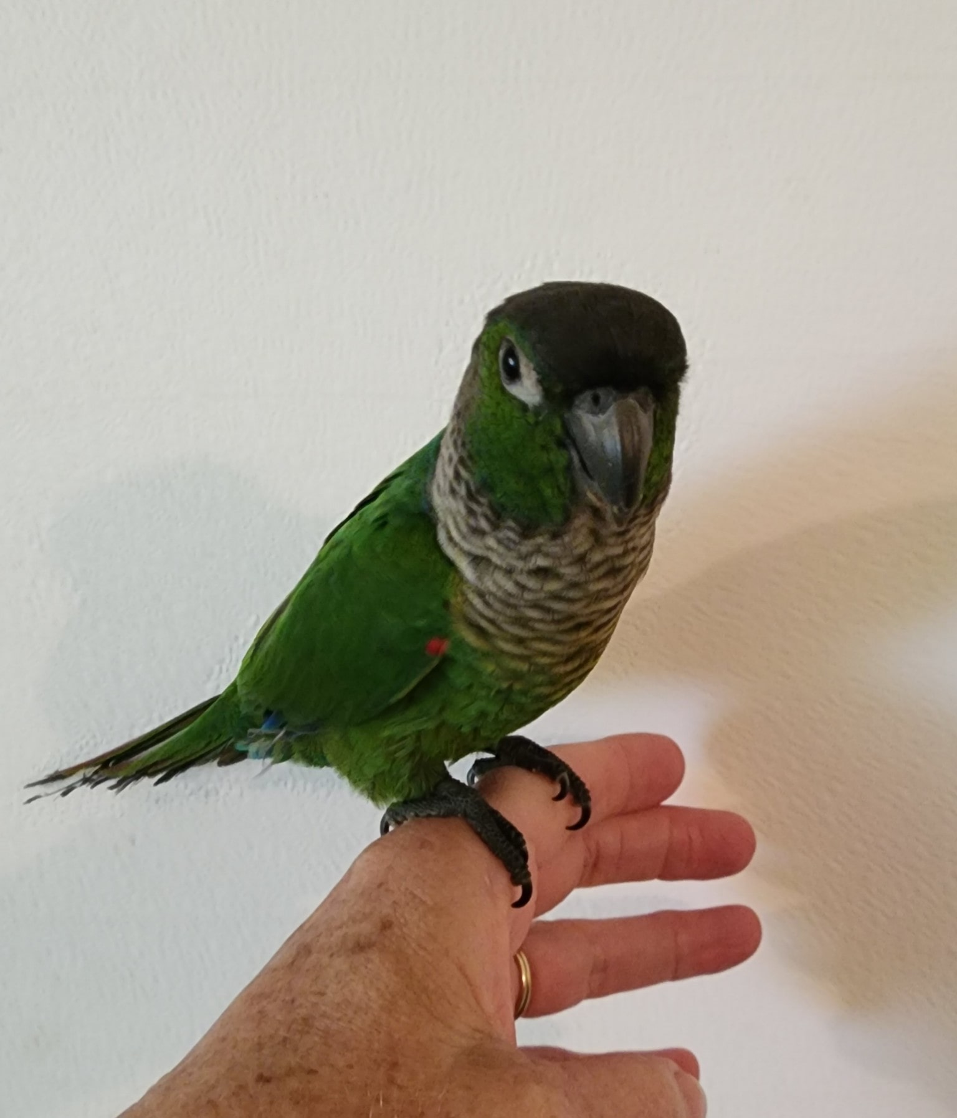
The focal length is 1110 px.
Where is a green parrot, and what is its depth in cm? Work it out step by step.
Location: (464, 577)
Endpoints: (124, 787), (674, 322)
Size in the image = √((674 − 124)² + (787 − 322)²) = 720 px
True size ≈ 17.7 cm
Depth = focal length × true size ÷ size in the image = 1110 × 17.7 ÷ 720 = 27.3 cm
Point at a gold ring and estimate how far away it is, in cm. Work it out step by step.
Location: (523, 983)
Endpoints: (516, 1019), (523, 952)
Size in the image = √((523 − 516)² + (1019 − 952)²) = 67 px
True size ≈ 2.0 cm
Depth = focal length × true size ÷ size in the image = 1110 × 2.0 ÷ 67 = 33.1 cm
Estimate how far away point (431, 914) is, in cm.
26.4
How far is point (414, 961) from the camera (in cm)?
25.0
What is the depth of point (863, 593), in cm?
31.8
